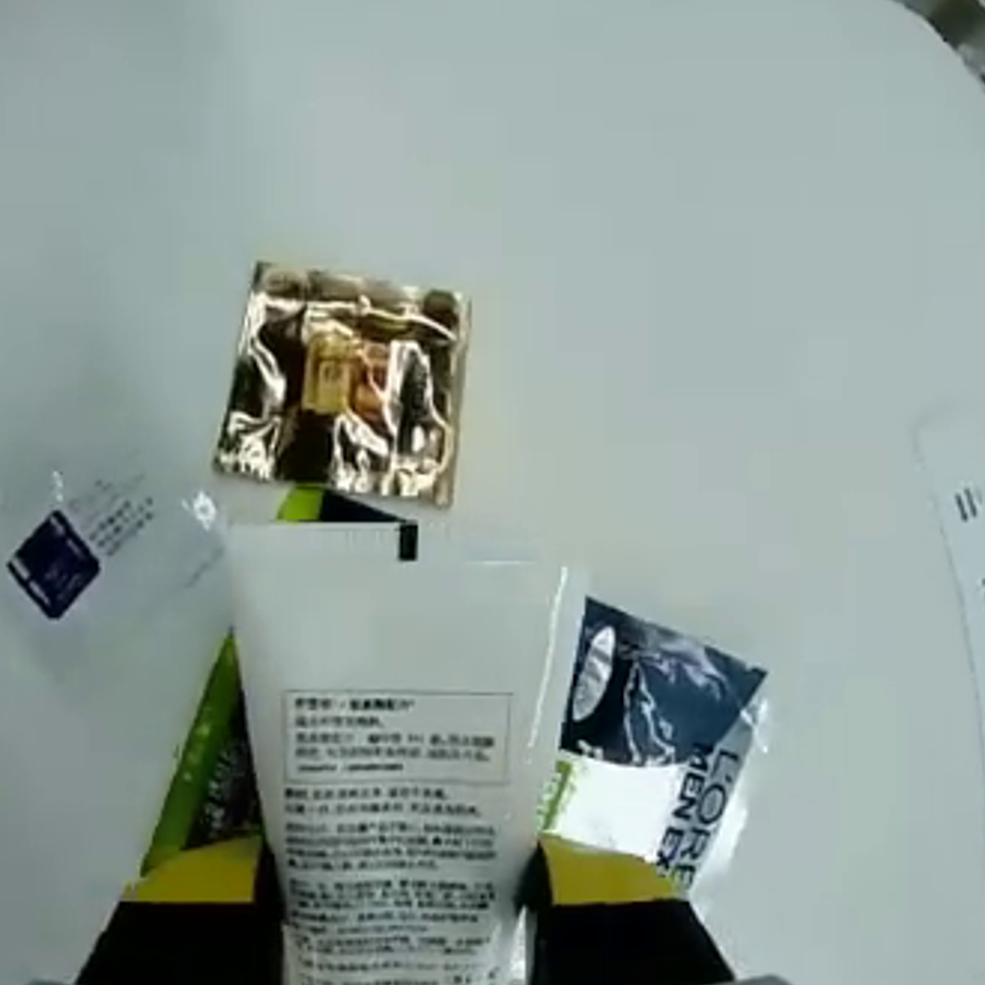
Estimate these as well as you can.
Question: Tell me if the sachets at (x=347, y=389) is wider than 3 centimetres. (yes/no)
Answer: yes

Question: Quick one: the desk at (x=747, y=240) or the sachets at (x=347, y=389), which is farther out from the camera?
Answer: the desk

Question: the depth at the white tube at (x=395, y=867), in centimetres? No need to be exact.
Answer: around 10 centimetres

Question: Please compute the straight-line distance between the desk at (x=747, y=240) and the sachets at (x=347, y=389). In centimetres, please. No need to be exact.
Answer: around 17 centimetres

